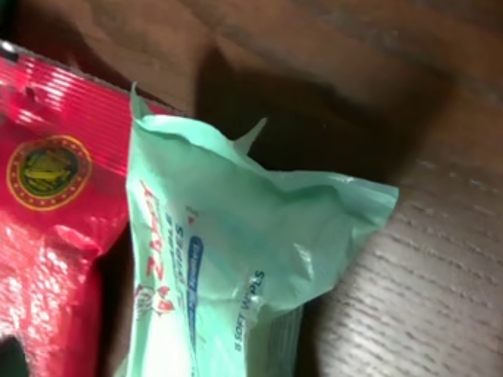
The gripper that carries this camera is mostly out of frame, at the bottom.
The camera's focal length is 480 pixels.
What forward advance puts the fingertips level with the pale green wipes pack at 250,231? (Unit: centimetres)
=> 2.6 cm
